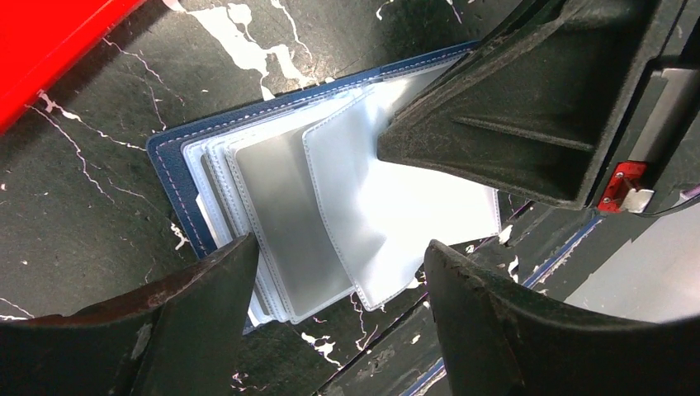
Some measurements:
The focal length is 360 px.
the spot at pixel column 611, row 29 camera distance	10.0 cm.
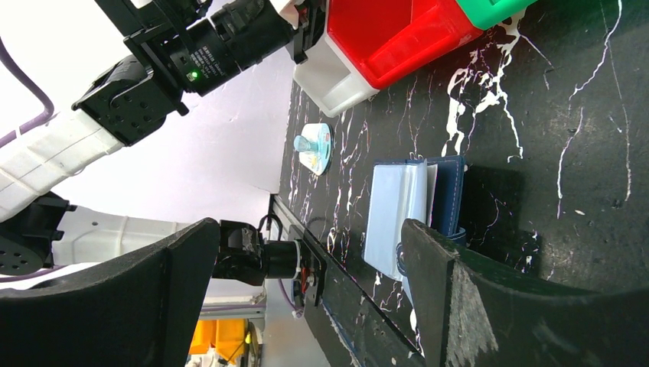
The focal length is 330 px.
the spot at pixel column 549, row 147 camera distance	17.0 cm.
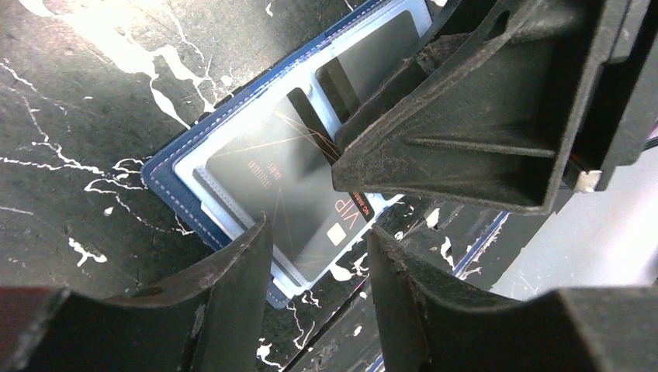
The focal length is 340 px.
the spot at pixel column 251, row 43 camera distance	14.3 cm.
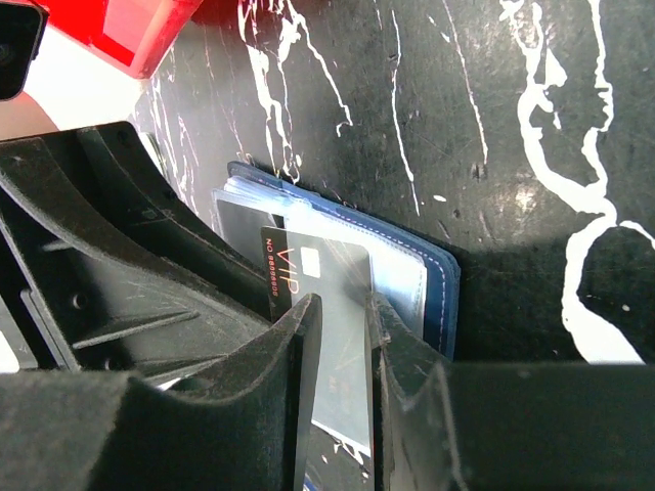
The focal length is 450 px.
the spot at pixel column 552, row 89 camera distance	8.2 cm.
